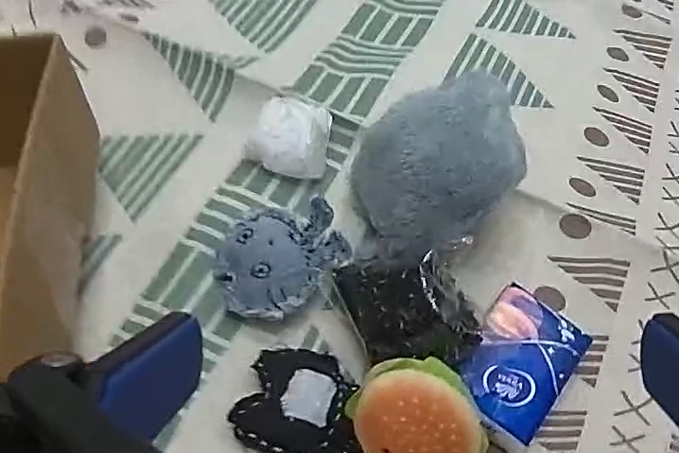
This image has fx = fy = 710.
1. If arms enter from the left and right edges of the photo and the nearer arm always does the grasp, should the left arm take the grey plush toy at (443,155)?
no
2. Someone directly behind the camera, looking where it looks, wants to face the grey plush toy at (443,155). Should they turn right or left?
right
